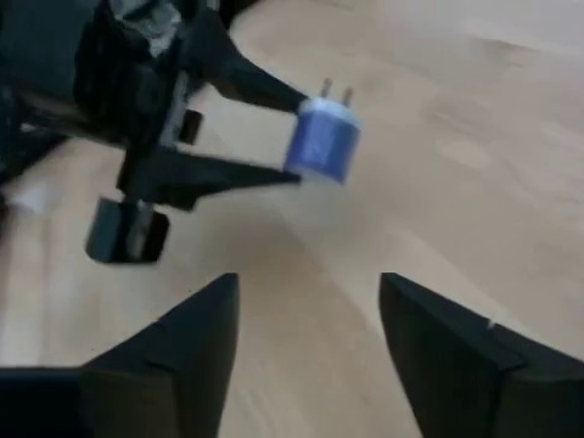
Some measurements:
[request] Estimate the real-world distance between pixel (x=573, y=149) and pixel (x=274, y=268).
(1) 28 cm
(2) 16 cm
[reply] (2)
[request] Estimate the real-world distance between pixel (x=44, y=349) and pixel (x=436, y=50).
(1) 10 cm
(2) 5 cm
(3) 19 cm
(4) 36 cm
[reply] (4)
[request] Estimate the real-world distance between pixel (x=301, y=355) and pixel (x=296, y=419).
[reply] 3 cm
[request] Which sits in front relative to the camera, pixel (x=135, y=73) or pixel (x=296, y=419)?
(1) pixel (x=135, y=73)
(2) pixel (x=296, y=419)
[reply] (2)
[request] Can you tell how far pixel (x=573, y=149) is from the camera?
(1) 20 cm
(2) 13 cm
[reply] (1)
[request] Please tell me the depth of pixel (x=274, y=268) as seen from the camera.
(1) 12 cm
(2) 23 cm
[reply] (2)
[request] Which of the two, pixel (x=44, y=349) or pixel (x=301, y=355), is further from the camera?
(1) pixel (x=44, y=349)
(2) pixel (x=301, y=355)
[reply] (1)
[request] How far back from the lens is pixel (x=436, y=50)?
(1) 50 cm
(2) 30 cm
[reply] (2)
